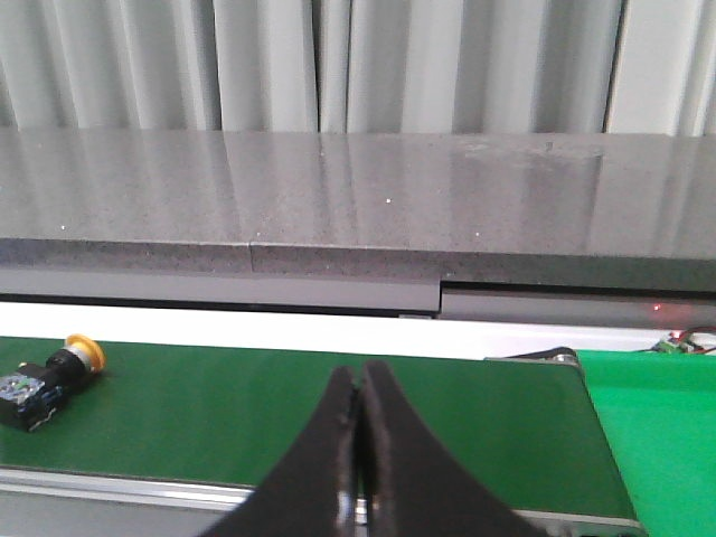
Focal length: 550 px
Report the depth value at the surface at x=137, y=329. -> It's 64.4 cm away.
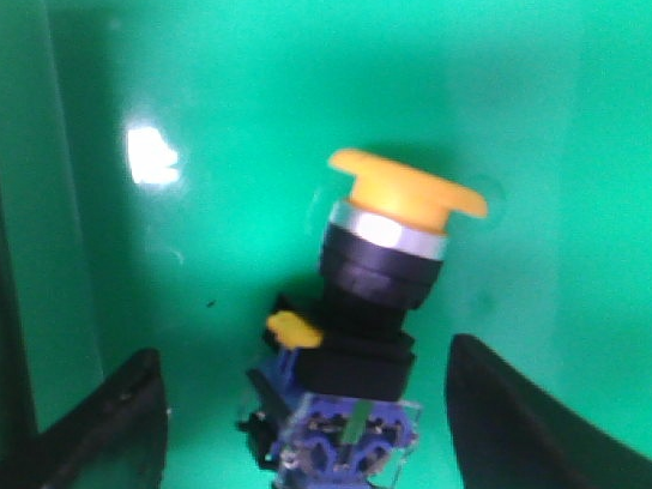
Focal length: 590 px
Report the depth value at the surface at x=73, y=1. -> It's 14.1 cm away.
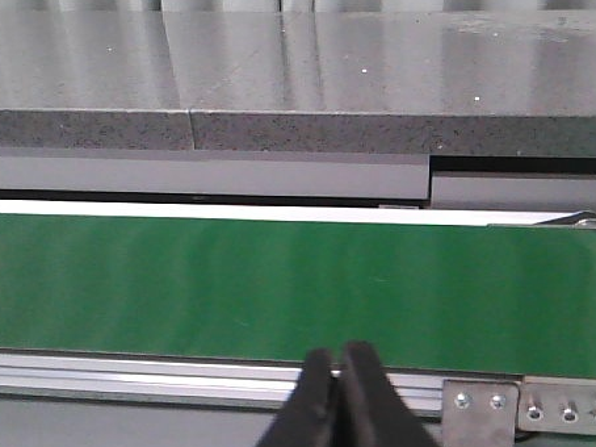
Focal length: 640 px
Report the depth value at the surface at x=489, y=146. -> It's 55.9 cm away.
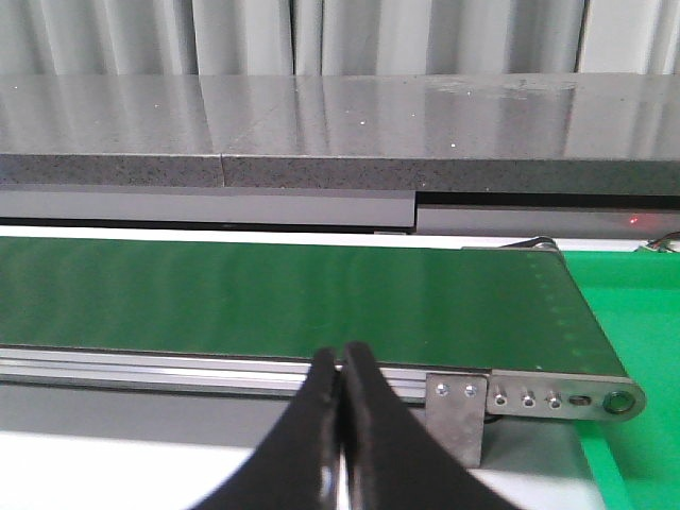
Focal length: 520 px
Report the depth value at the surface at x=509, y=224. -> It's 60.1 cm away.
